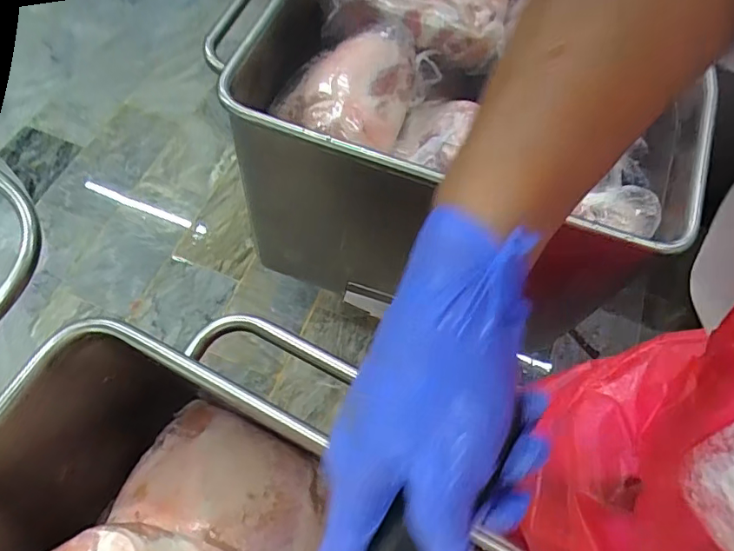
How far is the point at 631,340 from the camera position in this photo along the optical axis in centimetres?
134.2

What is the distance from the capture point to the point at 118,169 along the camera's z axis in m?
1.394

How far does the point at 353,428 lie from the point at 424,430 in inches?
1.07

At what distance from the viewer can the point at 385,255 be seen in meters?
0.882

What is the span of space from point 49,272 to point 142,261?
0.223 meters

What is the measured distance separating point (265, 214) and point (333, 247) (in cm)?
12.7

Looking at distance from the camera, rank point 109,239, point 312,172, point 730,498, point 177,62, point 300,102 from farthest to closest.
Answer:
point 177,62
point 109,239
point 300,102
point 312,172
point 730,498

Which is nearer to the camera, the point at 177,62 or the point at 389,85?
the point at 389,85

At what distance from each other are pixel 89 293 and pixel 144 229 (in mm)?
205

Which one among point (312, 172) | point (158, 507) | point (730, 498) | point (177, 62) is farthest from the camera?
point (177, 62)

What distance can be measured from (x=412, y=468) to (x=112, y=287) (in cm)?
126.8

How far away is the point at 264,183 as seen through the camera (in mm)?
776

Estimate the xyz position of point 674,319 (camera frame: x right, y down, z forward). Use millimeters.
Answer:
(821, 117, 1360)

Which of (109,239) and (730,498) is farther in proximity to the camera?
(109,239)

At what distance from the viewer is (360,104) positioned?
76.1cm

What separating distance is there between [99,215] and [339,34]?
0.851m

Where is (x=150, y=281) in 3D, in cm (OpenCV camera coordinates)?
(-54.6, 1.4, 128.7)

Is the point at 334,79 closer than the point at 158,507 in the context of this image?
No

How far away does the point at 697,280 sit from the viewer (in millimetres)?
330

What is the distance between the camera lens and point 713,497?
0.181 m

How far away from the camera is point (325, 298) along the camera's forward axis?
4.120 ft

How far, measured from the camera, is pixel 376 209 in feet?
2.530

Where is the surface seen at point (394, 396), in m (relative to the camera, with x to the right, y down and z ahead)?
(0.010, 0.044, 0.185)
